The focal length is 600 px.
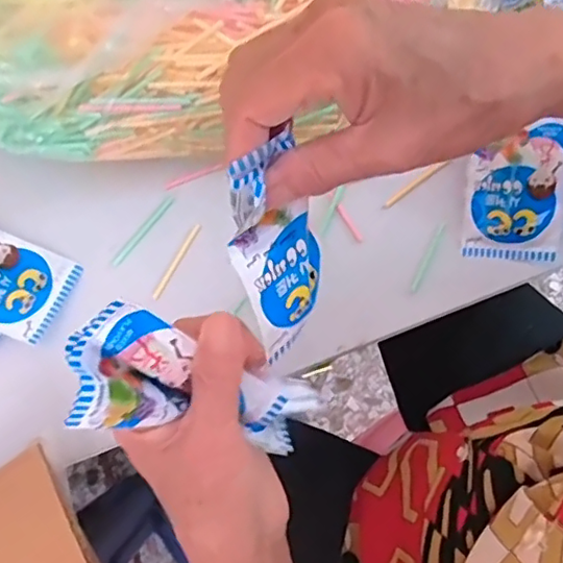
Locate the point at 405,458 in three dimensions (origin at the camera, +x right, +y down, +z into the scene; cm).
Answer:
(9.7, 13.9, 46.9)

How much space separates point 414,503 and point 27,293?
1.013ft

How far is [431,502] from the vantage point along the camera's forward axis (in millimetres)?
405

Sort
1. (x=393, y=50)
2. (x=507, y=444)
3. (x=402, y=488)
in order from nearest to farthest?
(x=393, y=50)
(x=507, y=444)
(x=402, y=488)

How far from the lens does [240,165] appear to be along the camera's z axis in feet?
0.750

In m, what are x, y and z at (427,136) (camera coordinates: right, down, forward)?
(0.053, -0.052, 0.215)

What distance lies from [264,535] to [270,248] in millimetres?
132

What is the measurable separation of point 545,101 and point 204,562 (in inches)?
9.05

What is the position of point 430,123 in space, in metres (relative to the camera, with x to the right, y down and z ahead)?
(0.053, -0.056, 0.212)

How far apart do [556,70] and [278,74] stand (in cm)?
9.9

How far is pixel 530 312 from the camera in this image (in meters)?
0.602

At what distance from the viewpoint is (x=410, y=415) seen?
609 millimetres

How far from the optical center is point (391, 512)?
1.445ft

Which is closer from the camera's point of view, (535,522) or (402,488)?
(535,522)

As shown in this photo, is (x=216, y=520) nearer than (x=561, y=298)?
Yes

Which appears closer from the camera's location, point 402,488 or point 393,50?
point 393,50

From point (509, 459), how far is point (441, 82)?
0.823 feet

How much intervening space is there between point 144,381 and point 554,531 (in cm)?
18.5

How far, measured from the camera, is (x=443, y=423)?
496 millimetres

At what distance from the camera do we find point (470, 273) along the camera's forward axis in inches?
16.85

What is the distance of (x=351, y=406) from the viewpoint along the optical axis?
3.534 ft

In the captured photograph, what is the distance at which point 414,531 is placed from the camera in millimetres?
407

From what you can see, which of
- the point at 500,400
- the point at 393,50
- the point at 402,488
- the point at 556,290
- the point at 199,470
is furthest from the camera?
the point at 556,290
